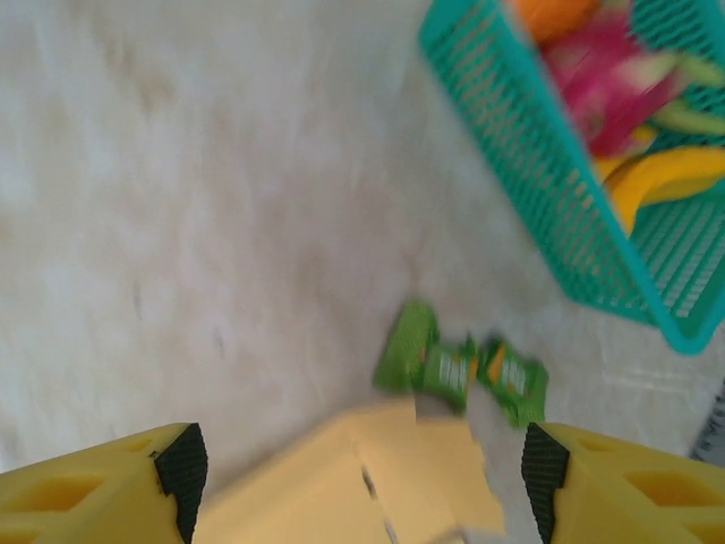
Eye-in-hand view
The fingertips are 19.9 centimeters off the table.
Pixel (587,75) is 8.6 centimeters above the table.
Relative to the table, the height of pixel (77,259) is 0.0 centimeters.
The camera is 28.4 centimeters above the table.
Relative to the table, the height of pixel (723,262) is 9.2 centimeters.
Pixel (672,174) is 7.5 centimeters above the table.
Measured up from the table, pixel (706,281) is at 8.8 centimeters.
